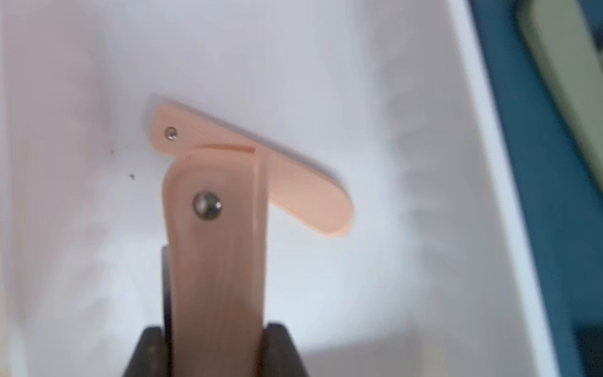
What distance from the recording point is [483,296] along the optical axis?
0.166 meters

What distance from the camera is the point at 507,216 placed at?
146 millimetres

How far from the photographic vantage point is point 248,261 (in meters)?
0.087

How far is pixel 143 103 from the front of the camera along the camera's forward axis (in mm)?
192

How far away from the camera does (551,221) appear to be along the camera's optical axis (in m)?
0.216

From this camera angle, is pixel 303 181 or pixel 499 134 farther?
pixel 303 181

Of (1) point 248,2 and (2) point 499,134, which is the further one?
(1) point 248,2

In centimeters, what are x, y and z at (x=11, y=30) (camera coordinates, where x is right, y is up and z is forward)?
(-10.9, 5.5, 13.2)

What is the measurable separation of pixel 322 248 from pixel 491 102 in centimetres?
9.3

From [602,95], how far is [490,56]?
0.092 metres

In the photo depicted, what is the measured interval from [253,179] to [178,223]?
1.7 centimetres

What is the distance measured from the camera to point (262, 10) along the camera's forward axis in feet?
0.643

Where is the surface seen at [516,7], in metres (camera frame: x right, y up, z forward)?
(0.098, 0.081, 0.211)

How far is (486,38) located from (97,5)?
16.8 centimetres

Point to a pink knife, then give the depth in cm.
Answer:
(215, 259), 8.6 cm

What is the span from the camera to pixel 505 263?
0.495 feet

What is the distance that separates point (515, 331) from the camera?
0.503 ft

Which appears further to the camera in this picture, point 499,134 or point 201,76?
point 201,76
